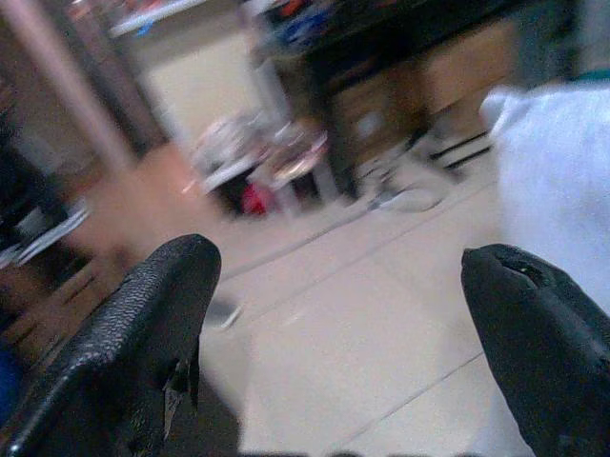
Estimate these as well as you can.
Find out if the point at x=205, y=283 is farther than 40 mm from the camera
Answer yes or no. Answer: yes
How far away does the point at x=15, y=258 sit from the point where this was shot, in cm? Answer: Depth: 102.2 cm.
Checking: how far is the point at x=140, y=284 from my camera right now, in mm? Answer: Estimated at 68 mm.
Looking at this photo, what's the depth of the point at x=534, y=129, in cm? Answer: That's 29.2 cm.
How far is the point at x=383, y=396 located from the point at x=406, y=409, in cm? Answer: Approximately 6.4 cm.
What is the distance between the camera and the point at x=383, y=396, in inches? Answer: Close to 38.3 in.
